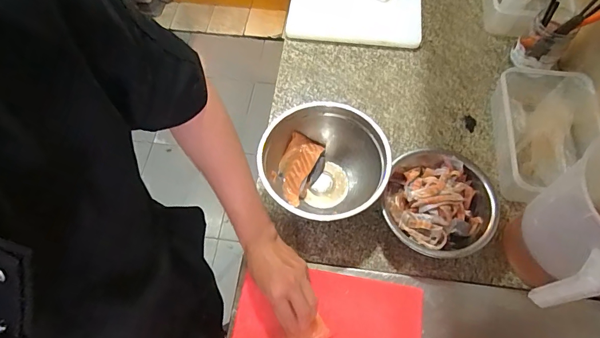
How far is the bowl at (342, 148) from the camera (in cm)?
66.9
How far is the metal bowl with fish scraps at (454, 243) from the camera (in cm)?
65.6
